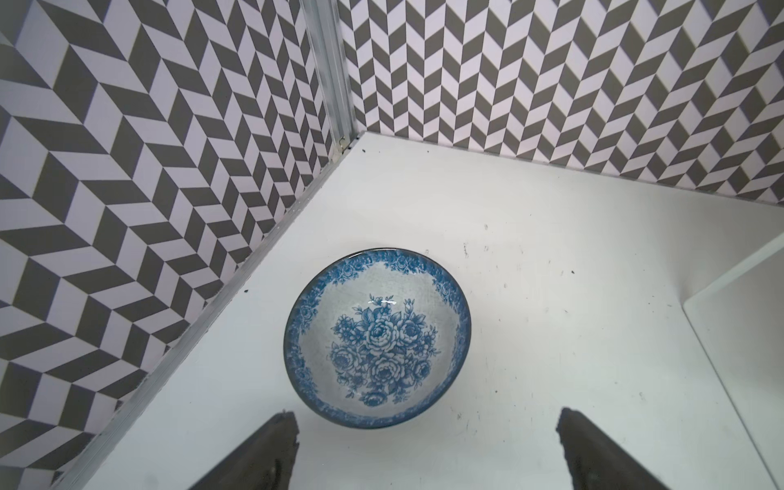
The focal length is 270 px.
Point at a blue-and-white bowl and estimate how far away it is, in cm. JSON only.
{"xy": [377, 339], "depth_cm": 22.7}
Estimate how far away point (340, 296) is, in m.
0.24
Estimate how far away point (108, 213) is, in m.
0.21
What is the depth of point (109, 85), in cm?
19.7
